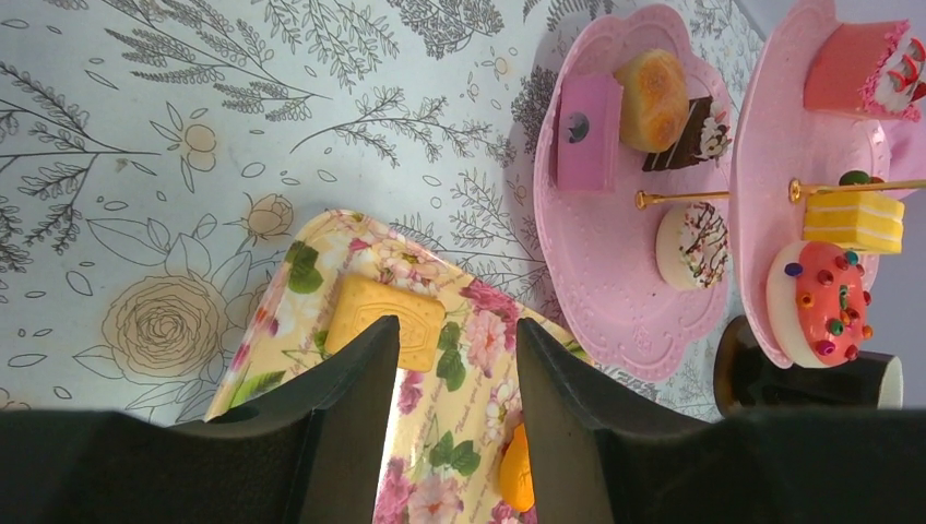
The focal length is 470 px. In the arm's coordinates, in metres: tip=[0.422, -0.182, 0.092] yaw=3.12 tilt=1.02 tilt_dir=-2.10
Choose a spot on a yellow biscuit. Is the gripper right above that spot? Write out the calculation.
Yellow biscuit: at (371, 300)
Spot straight below the gripper: (358, 305)
Gap right in the image ≈ 0.006 m
Gap up in the image ≈ 0.001 m
Image right, in the arm's axes = (cos(yaw), sin(yaw)) = (cos(3.12), sin(3.12)) = (-1.000, 0.022)
Image up, in the arm's axes = (-sin(yaw), cos(yaw)) = (-0.022, -1.000)
Move = gap right × image right + gap up × image up = 0.006 × (-1.000, 0.022) + 0.001 × (-0.022, -1.000) = (-0.006, -0.001) m
Target = tip + move = (0.422, -0.182) + (-0.006, -0.001) = (0.416, -0.183) m
Distance to move = √((-0.006)² + (-0.001)²) = 0.006 m
Lined up (within 0.02 m)? 0.006 < 0.02, so yes
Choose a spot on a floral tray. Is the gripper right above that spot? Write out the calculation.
Floral tray: at (454, 417)
Spot straight below the gripper: (358, 305)
Gap right in the image ≈ 0.059 m
Gap up in the image ≈ -0.066 m
Image right, in the arm's axes = (cos(yaw), sin(yaw)) = (cos(3.12), sin(3.12)) = (-1.000, 0.022)
Image up, in the arm's axes = (-sin(yaw), cos(yaw)) = (-0.022, -1.000)
Move = gap right × image right + gap up × image up = 0.059 × (-1.000, 0.022) + (-0.066) × (-0.022, -1.000) = (-0.058, 0.067) m
Target = tip + move = (0.422, -0.182) + (-0.058, 0.067) = (0.364, -0.115) m
Distance to move = √((-0.058)² + 0.067²) = 0.089 m
Lined up (within 0.02 m)? 0.089 ≥ 0.02, so no
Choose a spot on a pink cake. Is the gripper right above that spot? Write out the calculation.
Pink cake: at (590, 103)
Spot straight below the gripper: (358, 305)
Gap right in the image ≈ 0.128 m
Gap up in the image ≈ 0.107 m
Image right, in the arm's axes = (cos(yaw), sin(yaw)) = (cos(3.12), sin(3.12)) = (-1.000, 0.022)
Image up, in the arm's axes = (-sin(yaw), cos(yaw)) = (-0.022, -1.000)
Move = gap right × image right + gap up × image up = 0.128 × (-1.000, 0.022) + 0.107 × (-0.022, -1.000) = (-0.130, -0.104) m
Target = tip + move = (0.422, -0.182) + (-0.130, -0.104) = (0.292, -0.286) m
Distance to move = √((-0.130)² + (-0.104)²) = 0.166 m
Lined up (within 0.02 m)? 0.166 ≥ 0.02, so no
